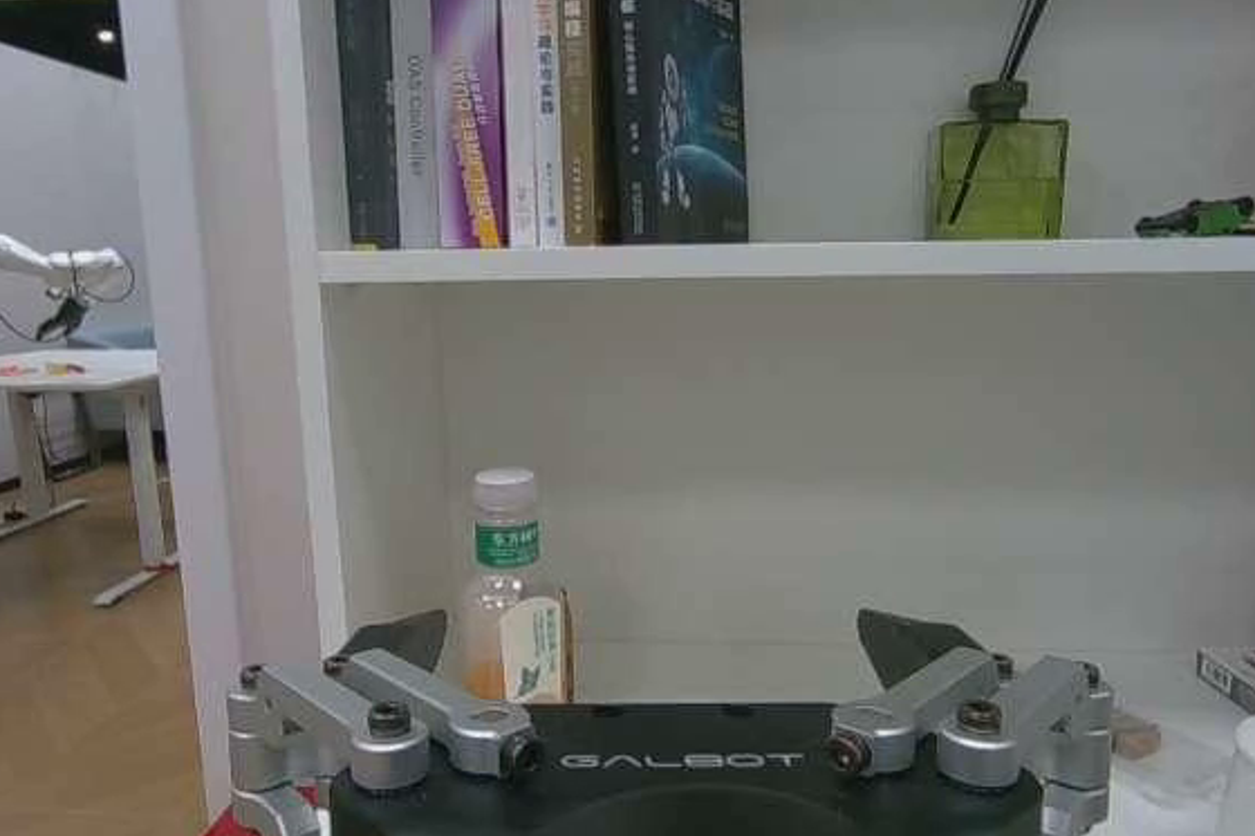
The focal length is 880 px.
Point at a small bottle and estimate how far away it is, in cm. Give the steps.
Position in the image: (1005, 198)
Opposite edges: (933, 160), (1065, 160)
Size in the image = 1065 - 933 = 132 px
Actual size: about 9.4 cm
Depth = focal length * actual size / size in the image = 880 * 9.4 / 132 = 62.7 cm
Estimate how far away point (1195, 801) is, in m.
0.543
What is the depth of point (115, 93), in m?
4.401
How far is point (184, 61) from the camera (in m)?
0.734
